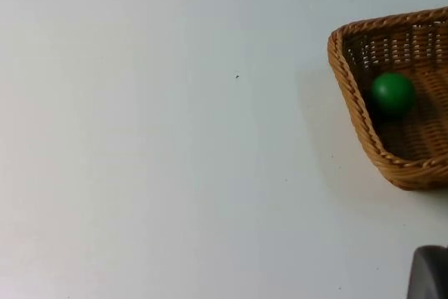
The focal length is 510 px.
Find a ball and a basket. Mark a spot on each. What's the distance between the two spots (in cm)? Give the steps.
Ball: at (393, 95), depth ≈ 48.8 cm
Basket: at (345, 81), depth ≈ 47.5 cm
Gap in the image plane ≈ 4.9 cm
Depth gap = 48.8 - 47.5 = 1.3 cm
Straight-line distance = √(gap in the image plane² + depth gap²) = √(4.9² + 1.3²) = 5.1 cm
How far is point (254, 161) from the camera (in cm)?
50.2
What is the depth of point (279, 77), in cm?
57.9
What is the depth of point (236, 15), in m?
0.662
